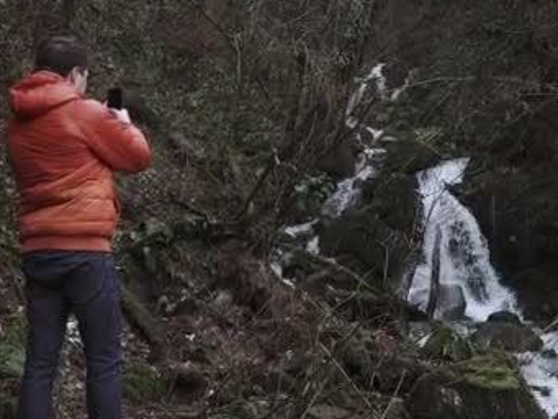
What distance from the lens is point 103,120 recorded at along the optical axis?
3.85 meters

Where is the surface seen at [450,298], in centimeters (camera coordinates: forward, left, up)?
(1480, -265, -138)

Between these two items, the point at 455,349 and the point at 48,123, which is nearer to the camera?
the point at 48,123

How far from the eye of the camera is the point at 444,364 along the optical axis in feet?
31.9

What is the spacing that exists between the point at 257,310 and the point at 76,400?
3608mm

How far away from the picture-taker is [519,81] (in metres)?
14.9

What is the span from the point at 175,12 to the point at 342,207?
5.29 m

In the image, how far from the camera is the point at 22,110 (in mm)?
3866

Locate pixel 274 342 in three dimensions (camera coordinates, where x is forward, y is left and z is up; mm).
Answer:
(8192, 41, -1131)

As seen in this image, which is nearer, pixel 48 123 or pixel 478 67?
pixel 48 123

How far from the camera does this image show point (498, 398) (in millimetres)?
9813

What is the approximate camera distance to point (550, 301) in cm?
1465

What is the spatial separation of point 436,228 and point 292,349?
8767mm

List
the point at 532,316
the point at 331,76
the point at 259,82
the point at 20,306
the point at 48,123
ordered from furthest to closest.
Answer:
the point at 532,316, the point at 259,82, the point at 331,76, the point at 20,306, the point at 48,123

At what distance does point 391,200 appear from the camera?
16197 millimetres

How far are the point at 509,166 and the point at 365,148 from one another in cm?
319

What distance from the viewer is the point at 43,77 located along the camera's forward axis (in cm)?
390

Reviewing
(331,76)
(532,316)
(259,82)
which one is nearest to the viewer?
(331,76)

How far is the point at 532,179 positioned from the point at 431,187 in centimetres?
181

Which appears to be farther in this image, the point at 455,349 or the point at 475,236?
the point at 475,236

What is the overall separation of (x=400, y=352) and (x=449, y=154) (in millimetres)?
10016

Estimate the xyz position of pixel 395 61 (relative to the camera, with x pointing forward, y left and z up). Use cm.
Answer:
(1520, -184, 234)

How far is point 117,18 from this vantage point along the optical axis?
1241 centimetres
